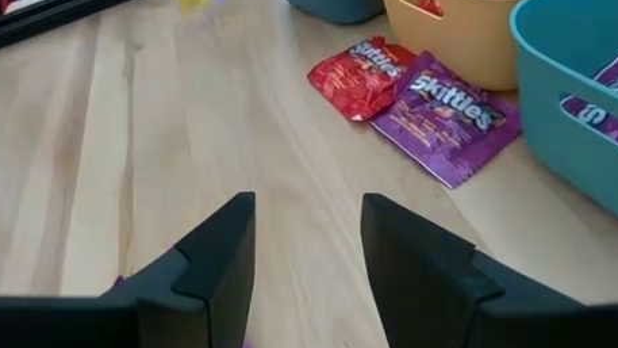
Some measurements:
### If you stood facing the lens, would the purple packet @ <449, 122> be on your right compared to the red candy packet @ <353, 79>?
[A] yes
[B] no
B

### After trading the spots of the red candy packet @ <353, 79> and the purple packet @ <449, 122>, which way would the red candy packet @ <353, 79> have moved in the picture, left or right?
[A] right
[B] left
A

